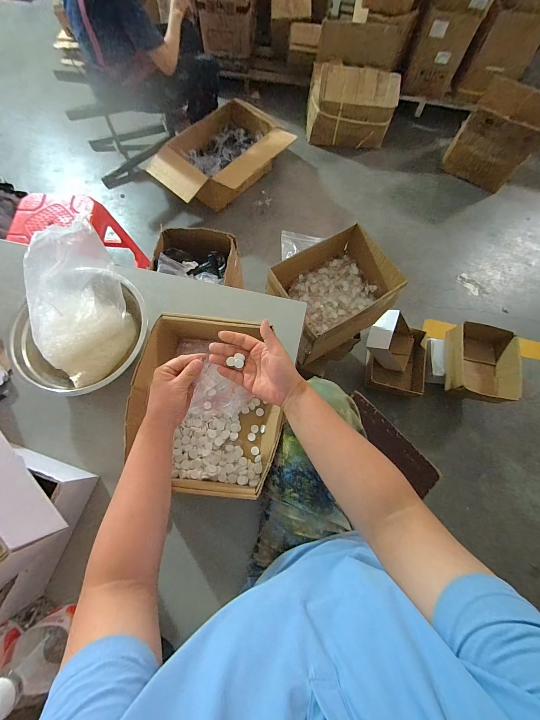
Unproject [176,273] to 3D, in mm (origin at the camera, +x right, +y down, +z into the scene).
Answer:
(-365, -340, 1102)

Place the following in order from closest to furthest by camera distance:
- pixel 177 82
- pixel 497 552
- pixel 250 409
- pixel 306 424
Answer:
pixel 306 424 < pixel 250 409 < pixel 497 552 < pixel 177 82

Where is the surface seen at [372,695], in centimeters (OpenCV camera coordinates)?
(7.3, 24.0, 20.1)

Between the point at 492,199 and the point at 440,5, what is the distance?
1171mm

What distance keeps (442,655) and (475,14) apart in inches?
114.45

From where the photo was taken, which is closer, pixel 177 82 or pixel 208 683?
pixel 208 683

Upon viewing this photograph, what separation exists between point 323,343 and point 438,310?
4.250 feet

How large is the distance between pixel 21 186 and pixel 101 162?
22.44 inches

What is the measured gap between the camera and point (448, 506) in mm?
1385

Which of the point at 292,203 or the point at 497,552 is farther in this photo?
the point at 292,203

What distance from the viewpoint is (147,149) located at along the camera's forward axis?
6.635 ft

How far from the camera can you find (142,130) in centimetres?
200.4

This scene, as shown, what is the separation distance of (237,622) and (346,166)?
100.68 inches

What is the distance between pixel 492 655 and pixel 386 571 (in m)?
0.124

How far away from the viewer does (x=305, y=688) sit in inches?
8.50

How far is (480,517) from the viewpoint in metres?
1.360

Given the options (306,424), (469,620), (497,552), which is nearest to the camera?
(469,620)

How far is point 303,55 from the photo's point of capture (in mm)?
1996

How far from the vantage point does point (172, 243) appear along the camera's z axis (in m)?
1.125

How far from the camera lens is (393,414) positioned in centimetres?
140.8

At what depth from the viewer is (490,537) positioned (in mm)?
1338

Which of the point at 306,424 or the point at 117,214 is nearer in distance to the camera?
the point at 306,424

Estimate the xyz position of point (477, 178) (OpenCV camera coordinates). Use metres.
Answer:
(1.392, -1.217, 1.890)
